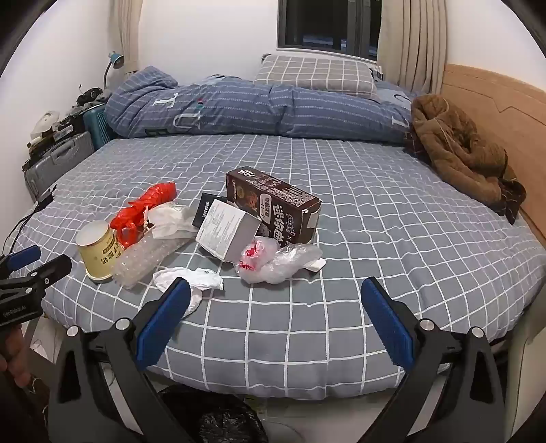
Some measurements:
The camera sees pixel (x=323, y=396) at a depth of 186 millimetres.
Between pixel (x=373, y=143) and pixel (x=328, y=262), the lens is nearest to pixel (x=328, y=262).
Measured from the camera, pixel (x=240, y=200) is 317 millimetres away.
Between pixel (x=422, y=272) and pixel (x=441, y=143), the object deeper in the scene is pixel (x=441, y=143).
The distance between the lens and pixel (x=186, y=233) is 310 millimetres.
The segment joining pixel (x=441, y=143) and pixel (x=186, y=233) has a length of 885 millimetres.
